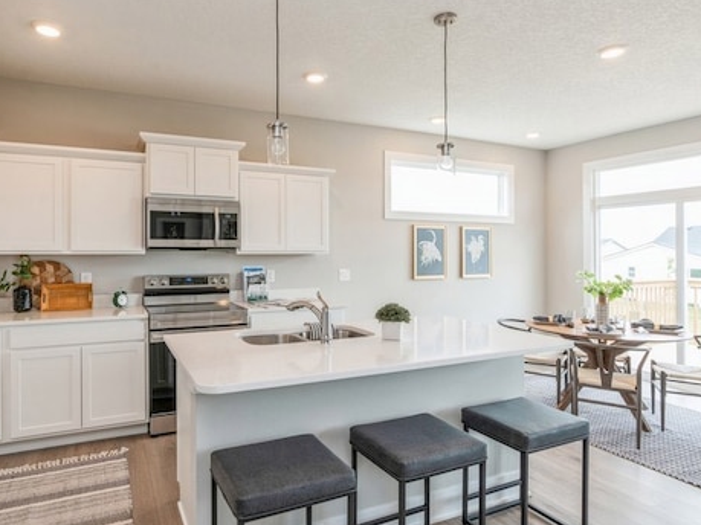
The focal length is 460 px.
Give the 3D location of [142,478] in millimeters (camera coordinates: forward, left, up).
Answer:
(2701, 1270, -1313)

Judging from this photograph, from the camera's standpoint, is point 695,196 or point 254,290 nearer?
point 254,290

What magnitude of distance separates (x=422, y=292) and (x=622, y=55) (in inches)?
114

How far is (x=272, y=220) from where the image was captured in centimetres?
410

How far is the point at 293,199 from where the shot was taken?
4.20 m

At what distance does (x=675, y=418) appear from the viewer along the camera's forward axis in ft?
13.7

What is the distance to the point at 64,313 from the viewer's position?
10.5 feet

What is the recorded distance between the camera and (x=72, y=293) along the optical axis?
134 inches

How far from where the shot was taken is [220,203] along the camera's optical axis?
3753 millimetres

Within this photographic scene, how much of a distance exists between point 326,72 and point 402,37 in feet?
2.41

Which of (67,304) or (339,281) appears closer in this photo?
(67,304)

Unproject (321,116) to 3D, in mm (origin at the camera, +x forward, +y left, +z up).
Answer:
(4565, 309, 1482)

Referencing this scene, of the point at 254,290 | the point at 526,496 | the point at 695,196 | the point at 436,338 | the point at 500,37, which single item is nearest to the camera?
the point at 526,496

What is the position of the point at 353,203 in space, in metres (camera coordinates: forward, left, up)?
(4.89, -0.01, 0.63)

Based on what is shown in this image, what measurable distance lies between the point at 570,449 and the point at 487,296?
259 cm

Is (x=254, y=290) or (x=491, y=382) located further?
(x=254, y=290)

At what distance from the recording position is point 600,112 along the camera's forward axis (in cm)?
466

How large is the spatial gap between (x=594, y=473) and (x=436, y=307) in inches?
99.3

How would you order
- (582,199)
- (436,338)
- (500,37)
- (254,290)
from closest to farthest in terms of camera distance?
(436,338) < (500,37) < (254,290) < (582,199)

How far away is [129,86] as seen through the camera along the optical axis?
3.52m

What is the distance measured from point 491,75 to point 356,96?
1.09 m

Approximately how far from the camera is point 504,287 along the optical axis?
6.03 m

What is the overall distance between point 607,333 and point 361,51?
2.87 meters
